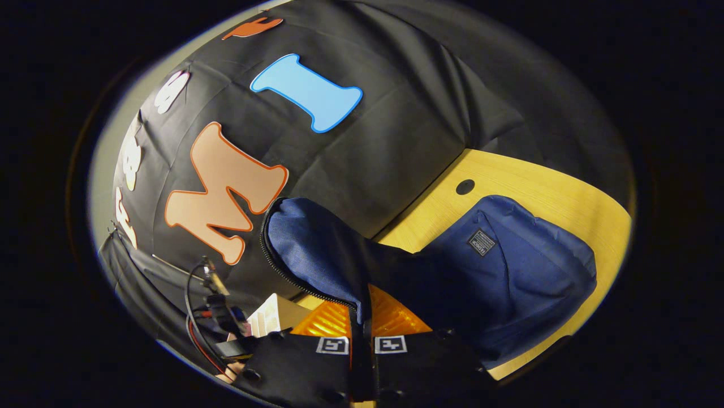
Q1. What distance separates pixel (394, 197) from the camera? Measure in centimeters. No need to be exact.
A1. Its depth is about 49 centimeters.

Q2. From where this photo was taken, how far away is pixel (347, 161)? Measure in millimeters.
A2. That's 425 millimeters.

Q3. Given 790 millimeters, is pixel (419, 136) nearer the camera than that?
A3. Yes.

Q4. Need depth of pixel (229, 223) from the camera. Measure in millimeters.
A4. It's 384 millimeters away.

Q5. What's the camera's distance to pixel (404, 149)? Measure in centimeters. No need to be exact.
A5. I'd say 44 centimeters.

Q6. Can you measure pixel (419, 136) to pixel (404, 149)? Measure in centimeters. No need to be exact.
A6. Looks like 6 centimeters.

